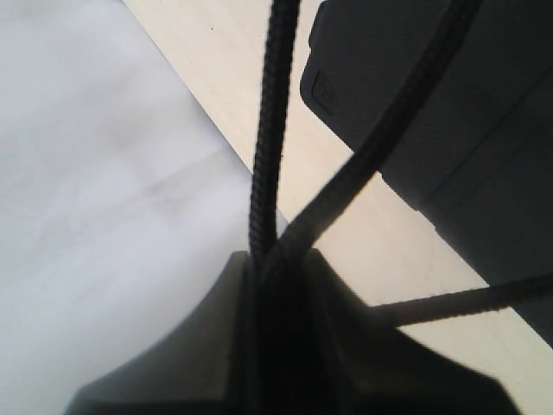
Give me the depth of the spot at pixel x=518, y=251.
Answer: About 18.6 cm from the camera.
Give me the depth of the spot at pixel x=193, y=233.
Answer: About 46.6 cm from the camera.
Give me the depth of the spot at pixel x=165, y=143.
Answer: About 49.7 cm from the camera.
Give me the depth of the spot at pixel x=200, y=265.
Answer: About 45.5 cm from the camera.
Give me the depth of the spot at pixel x=551, y=272.
Answer: About 17.8 cm from the camera.
